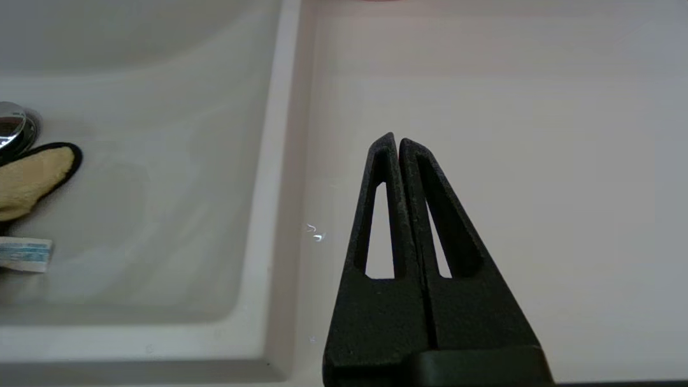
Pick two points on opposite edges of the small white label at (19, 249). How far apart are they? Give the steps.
True span ≈ 2.7 cm
Opposite edges: (18, 271), (20, 237)
Apparent span = √((20 - 18)² + (271 - 237)²) = 34 px
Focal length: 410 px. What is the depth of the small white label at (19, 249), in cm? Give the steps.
Distance from the camera = focal length × true span / apparent span = 410 × 2.7 / 34 = 32.6 cm
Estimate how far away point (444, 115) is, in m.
0.331
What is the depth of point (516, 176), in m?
0.303
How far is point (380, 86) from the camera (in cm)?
34.6
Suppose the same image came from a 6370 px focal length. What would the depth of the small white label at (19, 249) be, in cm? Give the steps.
Distance from the camera = focal length × true span / apparent span = 6370 × 2.7 / 34 = 505.9 cm
